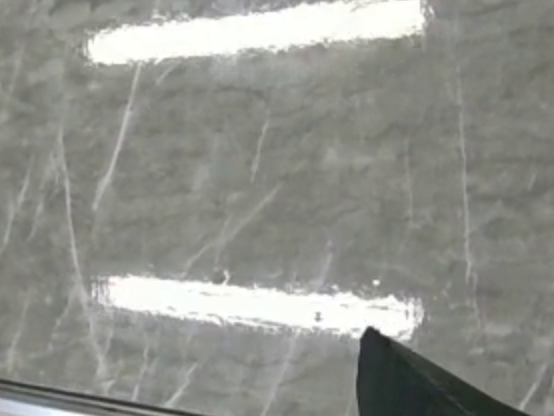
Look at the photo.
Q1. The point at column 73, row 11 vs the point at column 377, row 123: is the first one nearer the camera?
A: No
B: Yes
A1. A

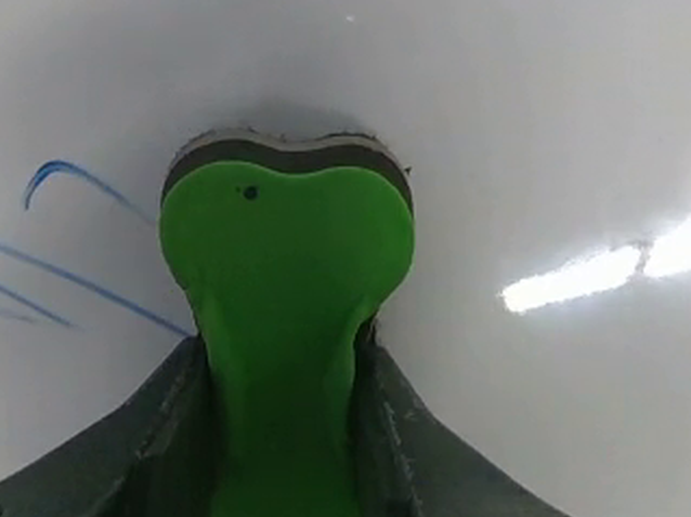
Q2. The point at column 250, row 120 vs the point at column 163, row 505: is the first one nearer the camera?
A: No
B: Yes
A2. A

